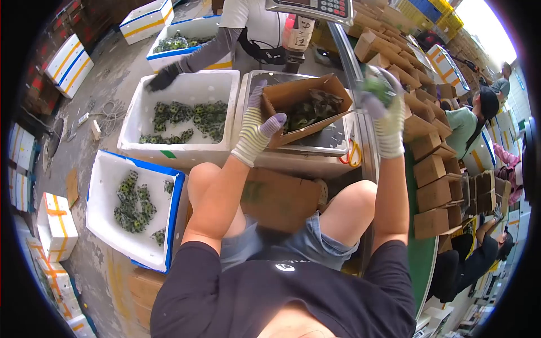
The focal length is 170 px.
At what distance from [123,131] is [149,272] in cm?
55.9

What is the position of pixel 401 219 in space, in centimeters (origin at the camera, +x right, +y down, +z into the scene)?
(26.4, 11.8, 26.9)

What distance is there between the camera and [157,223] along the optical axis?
26.94 inches

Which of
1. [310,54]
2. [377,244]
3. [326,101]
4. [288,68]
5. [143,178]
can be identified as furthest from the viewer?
[310,54]

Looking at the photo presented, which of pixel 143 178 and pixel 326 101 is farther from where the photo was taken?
pixel 143 178

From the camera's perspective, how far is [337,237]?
1.352ft

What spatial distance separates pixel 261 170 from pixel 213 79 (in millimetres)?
453

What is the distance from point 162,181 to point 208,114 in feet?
1.35

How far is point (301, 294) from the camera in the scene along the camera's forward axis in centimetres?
19.5

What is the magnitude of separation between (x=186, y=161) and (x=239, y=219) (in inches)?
13.68

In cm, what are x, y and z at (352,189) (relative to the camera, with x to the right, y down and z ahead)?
(22.1, 7.5, 44.2)

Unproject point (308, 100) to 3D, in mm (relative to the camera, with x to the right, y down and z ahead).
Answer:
(96, -166, 439)

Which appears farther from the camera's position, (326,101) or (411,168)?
(411,168)

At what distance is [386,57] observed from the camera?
51.0 centimetres

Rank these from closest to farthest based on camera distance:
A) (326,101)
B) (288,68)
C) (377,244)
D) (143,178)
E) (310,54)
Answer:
(377,244)
(326,101)
(288,68)
(143,178)
(310,54)

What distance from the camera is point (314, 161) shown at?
0.62m

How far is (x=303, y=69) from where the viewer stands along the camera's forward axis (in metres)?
1.14

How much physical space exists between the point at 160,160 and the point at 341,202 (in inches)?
27.48

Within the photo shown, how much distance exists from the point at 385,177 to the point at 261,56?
0.81 metres

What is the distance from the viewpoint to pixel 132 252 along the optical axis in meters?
0.43

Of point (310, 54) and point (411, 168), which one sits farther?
point (310, 54)

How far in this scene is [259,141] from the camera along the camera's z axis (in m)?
0.31

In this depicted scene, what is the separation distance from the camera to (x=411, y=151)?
586 mm
